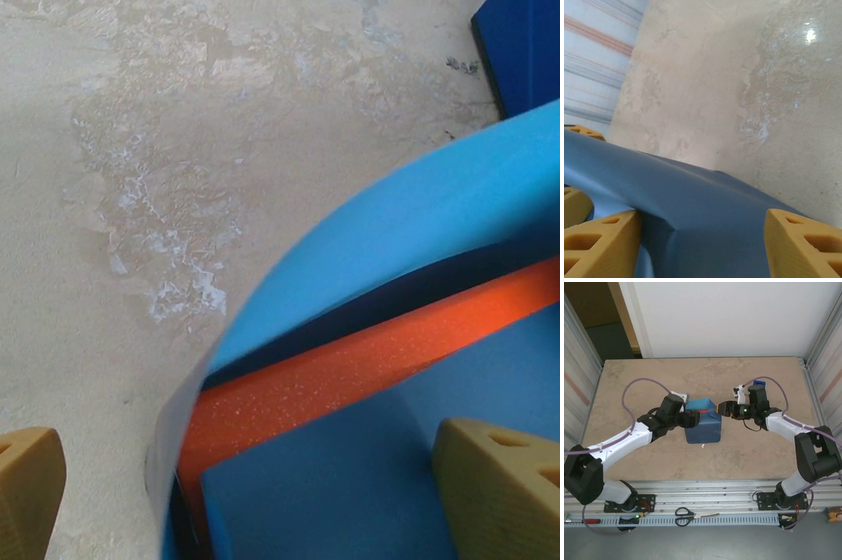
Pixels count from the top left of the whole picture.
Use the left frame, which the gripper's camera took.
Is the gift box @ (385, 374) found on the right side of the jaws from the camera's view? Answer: Yes
